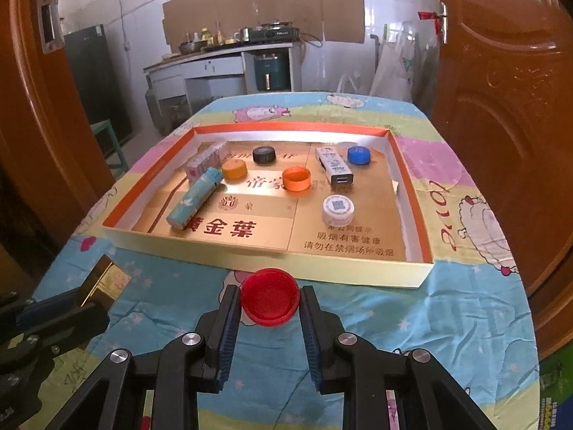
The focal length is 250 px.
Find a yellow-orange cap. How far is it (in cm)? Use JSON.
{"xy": [235, 169], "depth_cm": 27.3}
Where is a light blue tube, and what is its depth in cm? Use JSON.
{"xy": [195, 203], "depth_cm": 24.1}
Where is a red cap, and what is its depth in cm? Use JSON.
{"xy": [269, 301], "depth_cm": 12.3}
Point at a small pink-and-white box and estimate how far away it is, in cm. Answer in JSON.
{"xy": [205, 162], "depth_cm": 28.9}
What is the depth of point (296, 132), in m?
0.327
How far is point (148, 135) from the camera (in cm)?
228.0
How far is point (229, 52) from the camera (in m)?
1.317
